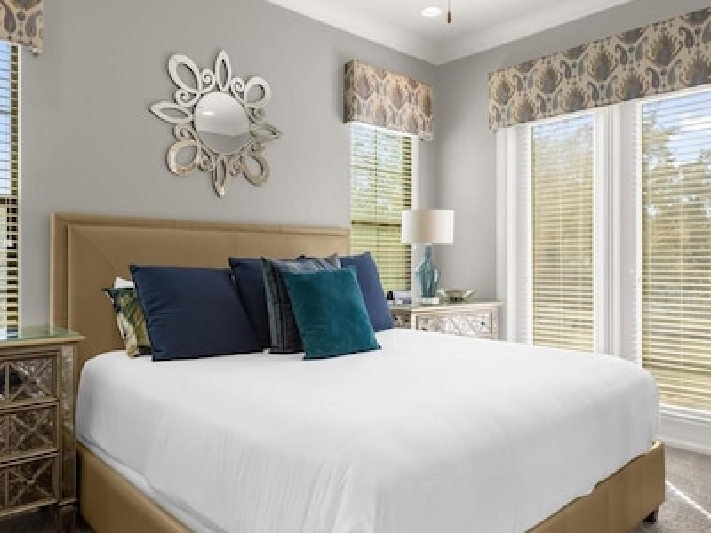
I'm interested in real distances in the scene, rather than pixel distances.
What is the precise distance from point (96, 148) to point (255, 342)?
1298 mm

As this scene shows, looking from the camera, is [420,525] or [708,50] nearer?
[420,525]

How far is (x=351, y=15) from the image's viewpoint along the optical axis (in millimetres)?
4097

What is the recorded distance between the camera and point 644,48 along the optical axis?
11.9ft

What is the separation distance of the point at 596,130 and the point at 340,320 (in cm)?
249

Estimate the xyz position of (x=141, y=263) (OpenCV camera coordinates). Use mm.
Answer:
(-1109, -15, 3008)

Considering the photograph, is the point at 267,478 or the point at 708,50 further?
the point at 708,50

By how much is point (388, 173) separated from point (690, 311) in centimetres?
226

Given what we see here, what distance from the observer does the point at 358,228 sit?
437cm

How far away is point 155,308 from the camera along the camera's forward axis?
97.5 inches

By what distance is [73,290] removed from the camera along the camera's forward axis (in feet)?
9.11

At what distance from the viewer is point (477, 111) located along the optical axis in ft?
15.1

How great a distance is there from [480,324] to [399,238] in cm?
92

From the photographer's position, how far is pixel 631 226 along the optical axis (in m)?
3.81

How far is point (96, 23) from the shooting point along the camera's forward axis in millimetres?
2914

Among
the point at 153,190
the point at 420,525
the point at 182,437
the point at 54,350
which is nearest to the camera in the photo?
the point at 420,525

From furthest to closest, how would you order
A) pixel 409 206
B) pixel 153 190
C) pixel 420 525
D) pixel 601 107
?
pixel 409 206, pixel 601 107, pixel 153 190, pixel 420 525

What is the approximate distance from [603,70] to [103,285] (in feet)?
10.8

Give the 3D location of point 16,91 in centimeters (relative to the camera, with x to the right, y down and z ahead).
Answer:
(-158, -82, 269)

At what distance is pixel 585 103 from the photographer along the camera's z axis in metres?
3.90

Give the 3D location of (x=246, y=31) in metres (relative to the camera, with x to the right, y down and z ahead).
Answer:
(-0.67, -1.44, 3.55)

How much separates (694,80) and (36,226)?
142 inches

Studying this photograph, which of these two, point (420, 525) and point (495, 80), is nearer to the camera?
point (420, 525)
